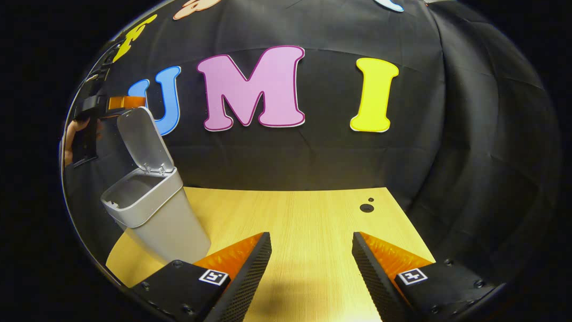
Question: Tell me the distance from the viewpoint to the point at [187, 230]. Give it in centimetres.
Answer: 34.6 cm

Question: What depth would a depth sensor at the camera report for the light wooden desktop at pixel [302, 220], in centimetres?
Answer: 55.7 cm

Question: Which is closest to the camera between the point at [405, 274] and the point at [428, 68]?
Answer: the point at [405, 274]

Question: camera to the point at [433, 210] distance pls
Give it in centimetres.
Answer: 59.2 cm

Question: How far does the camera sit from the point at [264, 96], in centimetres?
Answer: 52.0 cm

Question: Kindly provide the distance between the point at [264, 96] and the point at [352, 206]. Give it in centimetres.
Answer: 56.3 cm

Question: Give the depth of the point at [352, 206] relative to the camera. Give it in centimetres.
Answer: 60.8 cm

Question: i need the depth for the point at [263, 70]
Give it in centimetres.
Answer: 47.8 cm

